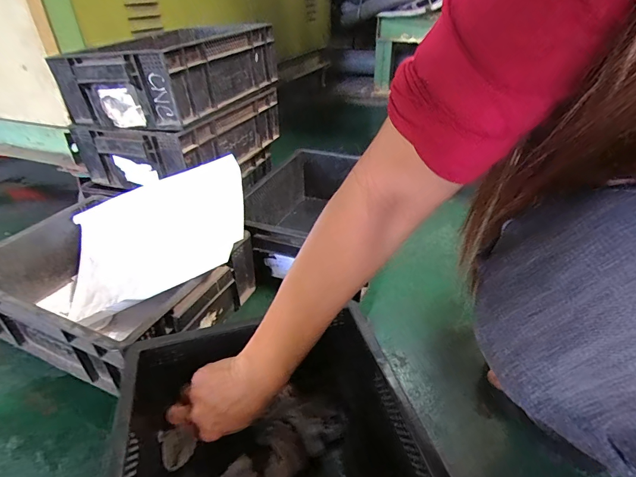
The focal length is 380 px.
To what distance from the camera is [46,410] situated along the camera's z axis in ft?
1.53

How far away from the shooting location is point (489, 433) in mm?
428

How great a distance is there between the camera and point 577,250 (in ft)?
0.49

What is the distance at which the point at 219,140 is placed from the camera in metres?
0.69

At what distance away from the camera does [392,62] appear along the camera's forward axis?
1.73m

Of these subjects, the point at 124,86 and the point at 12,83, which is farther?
the point at 12,83

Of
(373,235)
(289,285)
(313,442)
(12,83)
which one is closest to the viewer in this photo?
(373,235)

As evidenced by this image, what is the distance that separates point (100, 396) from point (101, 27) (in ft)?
2.69

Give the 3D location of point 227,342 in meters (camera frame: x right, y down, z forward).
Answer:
(-0.099, 0.114, 0.420)

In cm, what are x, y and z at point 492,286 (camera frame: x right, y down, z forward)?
(8.4, 2.3, 18.5)

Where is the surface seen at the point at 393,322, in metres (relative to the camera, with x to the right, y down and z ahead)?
(0.118, 0.131, 0.601)

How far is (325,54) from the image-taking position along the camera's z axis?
1652mm

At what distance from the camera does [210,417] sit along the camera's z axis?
0.37m

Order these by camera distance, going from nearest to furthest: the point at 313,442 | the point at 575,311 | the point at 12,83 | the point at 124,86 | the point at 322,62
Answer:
the point at 575,311
the point at 313,442
the point at 124,86
the point at 12,83
the point at 322,62

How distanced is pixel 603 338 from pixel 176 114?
59.9 centimetres

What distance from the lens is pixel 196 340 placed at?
405mm

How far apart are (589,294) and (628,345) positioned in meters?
0.02

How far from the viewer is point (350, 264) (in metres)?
0.32

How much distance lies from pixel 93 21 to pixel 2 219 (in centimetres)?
49.3

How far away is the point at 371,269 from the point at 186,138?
423 millimetres

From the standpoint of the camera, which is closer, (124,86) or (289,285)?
(289,285)

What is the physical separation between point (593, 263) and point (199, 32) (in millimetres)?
859

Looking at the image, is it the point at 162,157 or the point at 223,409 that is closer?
the point at 223,409
